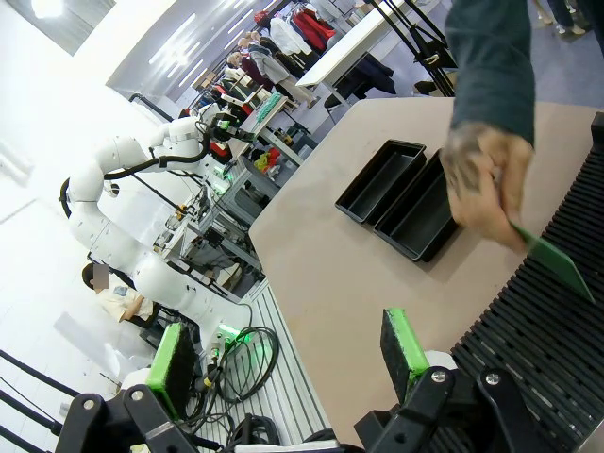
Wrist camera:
1. Can you tell how far point (277, 368) is from the camera in mm? Number only.
825
2. Looking at this photo, is point (569, 226) farther from the camera than point (213, 372)? Return a boolean.
false
3. Between point (397, 234) and point (58, 110), which is at greater depth?
point (58, 110)
